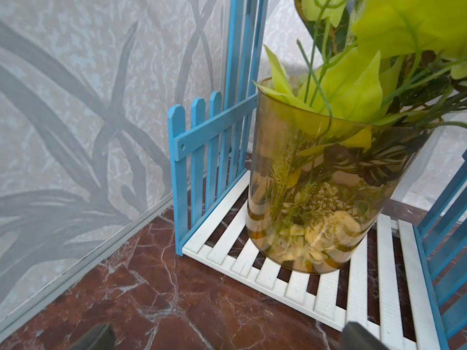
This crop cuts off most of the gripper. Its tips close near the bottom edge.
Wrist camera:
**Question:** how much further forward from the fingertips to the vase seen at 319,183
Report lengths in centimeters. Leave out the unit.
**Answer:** 13.4

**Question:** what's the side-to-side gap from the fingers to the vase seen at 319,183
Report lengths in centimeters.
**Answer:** right by 8.5

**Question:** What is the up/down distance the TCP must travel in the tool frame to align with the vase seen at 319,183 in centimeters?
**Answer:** up by 0.7

